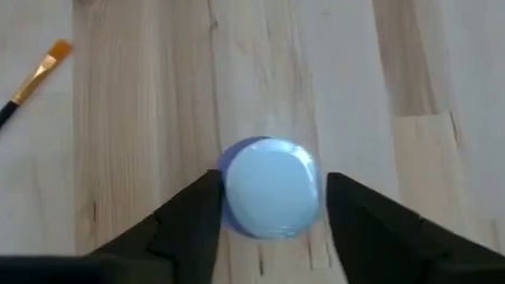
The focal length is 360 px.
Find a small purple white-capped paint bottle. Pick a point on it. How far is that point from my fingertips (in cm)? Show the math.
Where the fingertips would meet: pixel (277, 186), depth ≈ 10.9 cm
Small purple white-capped paint bottle: pixel (269, 189), depth ≈ 9.4 cm
Ahead = object depth − fingertip depth = 9.4 − 10.9 = -1.5 cm
Right of the fingertips ≈ -0.4 cm
Down from the fingertips ≈ -0.2 cm
Straight-line distance = √(ahead² + right² + down²) = √((-1.5)² + (-0.4)² + (-0.2)²) = 1.6 cm
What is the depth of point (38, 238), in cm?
18.0
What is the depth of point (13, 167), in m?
0.18
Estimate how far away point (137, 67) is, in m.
0.20
